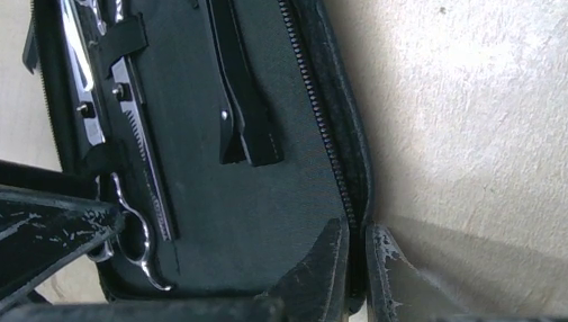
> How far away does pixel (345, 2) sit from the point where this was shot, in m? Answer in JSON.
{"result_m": 0.16}
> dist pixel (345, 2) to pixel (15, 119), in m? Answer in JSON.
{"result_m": 0.29}
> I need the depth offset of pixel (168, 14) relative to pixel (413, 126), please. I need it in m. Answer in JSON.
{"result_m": 0.07}
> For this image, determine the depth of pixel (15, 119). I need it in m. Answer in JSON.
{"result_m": 0.37}
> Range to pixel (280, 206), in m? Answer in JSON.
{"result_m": 0.18}
